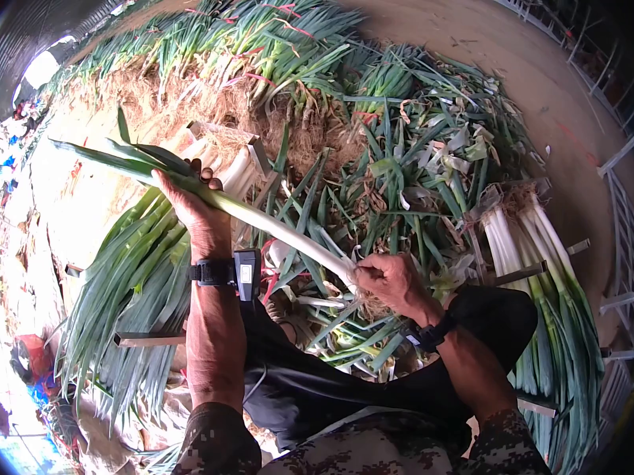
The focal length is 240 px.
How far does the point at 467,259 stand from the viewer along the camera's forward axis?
2.225ft

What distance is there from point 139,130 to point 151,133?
0.20m

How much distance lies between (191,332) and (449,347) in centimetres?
36.2

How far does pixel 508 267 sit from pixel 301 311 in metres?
0.68

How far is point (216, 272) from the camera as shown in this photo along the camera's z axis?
30.3 centimetres

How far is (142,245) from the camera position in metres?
0.50

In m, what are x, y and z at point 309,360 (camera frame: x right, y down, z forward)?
(-0.012, 0.247, 0.442)

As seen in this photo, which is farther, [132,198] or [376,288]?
[132,198]

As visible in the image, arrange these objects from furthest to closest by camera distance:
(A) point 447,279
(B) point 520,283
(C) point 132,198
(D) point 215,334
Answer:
(C) point 132,198 → (A) point 447,279 → (B) point 520,283 → (D) point 215,334

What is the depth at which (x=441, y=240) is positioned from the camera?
2.521ft

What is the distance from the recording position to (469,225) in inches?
26.07

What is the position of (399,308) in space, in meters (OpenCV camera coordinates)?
(0.118, 0.101, 0.323)

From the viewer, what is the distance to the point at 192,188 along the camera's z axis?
0.32 m

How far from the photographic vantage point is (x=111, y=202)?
1.06 metres

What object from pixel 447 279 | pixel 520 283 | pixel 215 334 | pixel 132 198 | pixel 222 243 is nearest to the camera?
pixel 215 334

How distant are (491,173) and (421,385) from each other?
2.921 ft

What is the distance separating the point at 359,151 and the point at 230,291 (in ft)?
2.62

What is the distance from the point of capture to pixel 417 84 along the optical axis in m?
1.05

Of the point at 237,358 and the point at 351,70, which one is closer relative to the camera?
the point at 237,358

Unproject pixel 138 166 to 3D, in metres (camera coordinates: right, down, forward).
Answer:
(-0.296, -0.119, 0.312)

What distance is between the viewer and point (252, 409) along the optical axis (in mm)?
340

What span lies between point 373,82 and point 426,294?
1.07 m

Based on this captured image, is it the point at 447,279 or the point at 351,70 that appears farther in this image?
the point at 351,70
